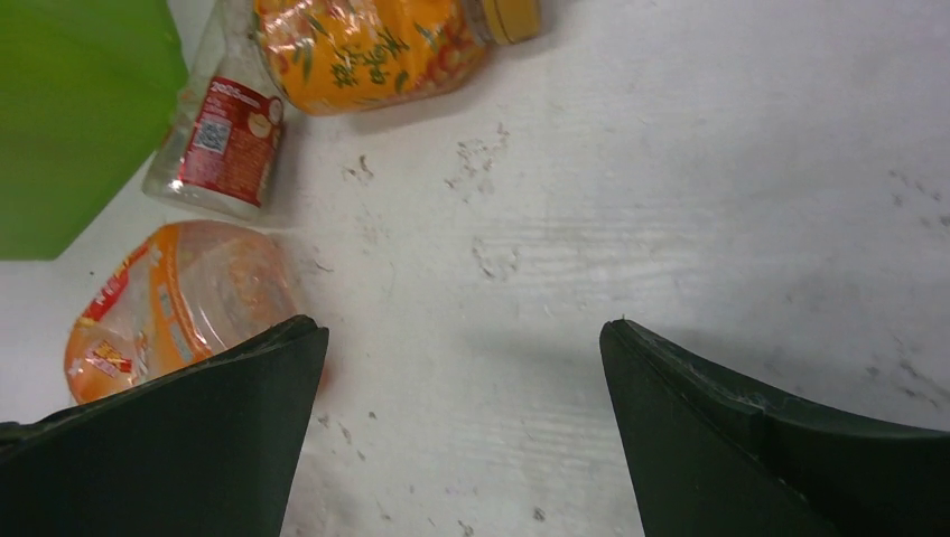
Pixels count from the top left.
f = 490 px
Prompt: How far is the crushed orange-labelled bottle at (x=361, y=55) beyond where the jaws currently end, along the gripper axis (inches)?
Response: 4.5 in along the approach axis.

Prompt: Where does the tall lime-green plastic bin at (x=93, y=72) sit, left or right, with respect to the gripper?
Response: Pretty sure it's left.

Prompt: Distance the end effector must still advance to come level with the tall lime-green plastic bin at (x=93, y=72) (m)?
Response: About 0.184 m.

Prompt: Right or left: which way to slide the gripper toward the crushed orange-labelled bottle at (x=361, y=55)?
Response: Confirmed: left.

